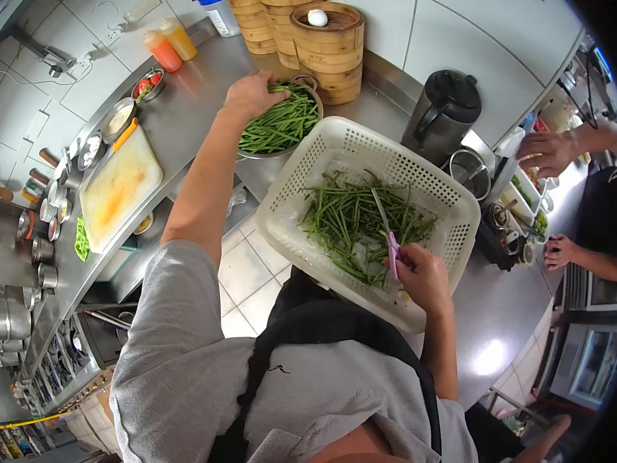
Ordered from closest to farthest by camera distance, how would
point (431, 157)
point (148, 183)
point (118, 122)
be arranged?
point (431, 157) < point (148, 183) < point (118, 122)

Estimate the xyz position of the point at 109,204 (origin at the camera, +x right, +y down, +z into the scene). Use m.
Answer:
(-0.649, -0.092, 0.577)

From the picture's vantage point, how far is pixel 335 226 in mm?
507

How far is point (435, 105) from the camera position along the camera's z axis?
31.8 cm

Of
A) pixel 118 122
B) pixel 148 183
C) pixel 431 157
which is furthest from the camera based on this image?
pixel 118 122

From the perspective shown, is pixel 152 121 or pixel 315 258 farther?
pixel 152 121

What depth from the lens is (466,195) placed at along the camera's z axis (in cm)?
40.4

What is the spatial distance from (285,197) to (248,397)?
0.371m

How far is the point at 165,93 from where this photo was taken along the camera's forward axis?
28.71 inches

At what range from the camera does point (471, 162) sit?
474 mm

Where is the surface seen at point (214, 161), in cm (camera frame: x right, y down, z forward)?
(-13.6, -10.3, 31.7)

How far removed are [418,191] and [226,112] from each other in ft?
1.390

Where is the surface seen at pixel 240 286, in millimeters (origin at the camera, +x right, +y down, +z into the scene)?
(-406, 334, 1378)

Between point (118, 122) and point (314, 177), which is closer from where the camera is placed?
point (314, 177)

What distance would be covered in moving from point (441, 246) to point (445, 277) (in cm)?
13.5

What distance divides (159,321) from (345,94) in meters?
0.628

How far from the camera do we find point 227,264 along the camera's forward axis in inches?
56.00

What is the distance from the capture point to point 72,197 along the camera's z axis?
649 mm

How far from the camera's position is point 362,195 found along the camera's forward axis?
0.513 m

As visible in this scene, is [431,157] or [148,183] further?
[148,183]

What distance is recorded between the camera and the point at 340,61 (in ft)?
1.422

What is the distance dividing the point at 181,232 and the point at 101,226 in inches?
23.66

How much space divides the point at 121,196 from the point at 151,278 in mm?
570
